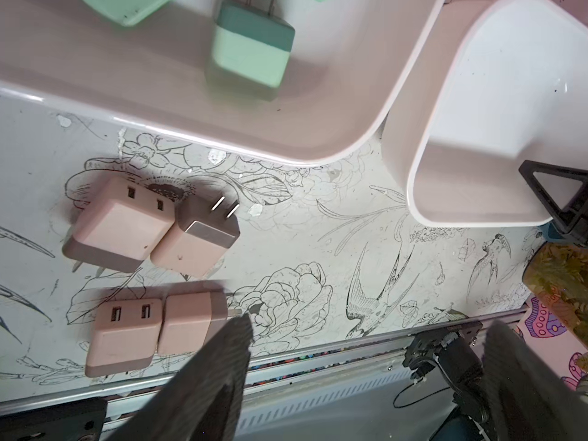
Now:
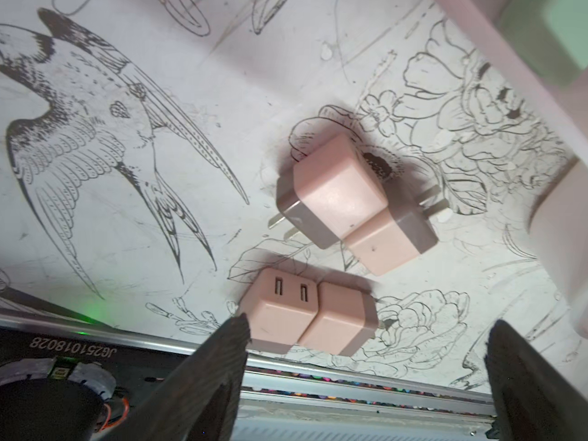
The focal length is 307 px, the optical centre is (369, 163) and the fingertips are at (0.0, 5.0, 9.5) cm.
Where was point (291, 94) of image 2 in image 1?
[47, 160]
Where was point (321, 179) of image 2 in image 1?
[95, 221]
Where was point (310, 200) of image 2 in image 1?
[91, 239]
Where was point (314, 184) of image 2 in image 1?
[90, 226]
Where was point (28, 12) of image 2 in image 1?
out of view
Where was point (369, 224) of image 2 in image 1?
[165, 241]
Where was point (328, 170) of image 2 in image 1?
[98, 212]
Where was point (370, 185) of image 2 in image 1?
[146, 212]
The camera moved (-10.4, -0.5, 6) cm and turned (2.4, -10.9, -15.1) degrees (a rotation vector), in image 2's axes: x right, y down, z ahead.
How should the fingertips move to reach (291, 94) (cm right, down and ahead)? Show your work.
Same point in image 1: (47, 160)
Lens distortion: small
Without the rotation = (47, 160) rotated by (-2.4, 10.9, 15.1) degrees = (159, 108)
Disparity in x = 159 - 291 = -132 px
Pixels from centre = 159 - 369 = -210 px
Depth = (focal length × move right - pixels from centre × move ahead) / disparity = (307 × (-10.4) - (-210) × 6) / (-132) = (-3192.8 - (-1260)) / (-132) = -1932.8 / (-132) = 14.6 cm
Right of the camera ≈ -3.7 cm
Down from the camera ≈ -3.1 cm
Offset = (right, down, depth) - fingertips = (-3.7, -3.1, 14.6) - (0.0, 5.0, 9.5) = (-3.7, -8.1, 5.1) cm
Would closing now pinch that exact spot? no
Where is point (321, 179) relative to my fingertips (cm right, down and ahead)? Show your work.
Same point in image 1: (95, 221)
Lens distortion: small
Without the rotation = (95, 221) rotated by (-2.4, 10.9, 15.1) degrees = (178, 169)
Disparity in x = 178 - 321 = -143 px
Pixels from centre = 178 - 369 = -191 px
Depth = (focal length × move right - pixels from centre × move ahead) / disparity = (307 × (-10.4) - (-191) × 6) / (-143) = (-3192.8 - (-1146)) / (-143) = -2046.8 / (-143) = 14.3 cm
Right of the camera = (x - centre x) × depth / focal length = (321 - 369) × 14.3 / 307 = -2.2 cm
Down from the camera = (y - centre y) × depth / focal length = (179 - 163) × 14.3 / 307 = 0.7 cm
Offset = (right, down, depth) - fingertips = (-2.2, 0.7, 14.3) - (0.0, 5.0, 9.5) = (-2.2, -4.3, 4.8) cm
Would closing now pinch that exact spot? no
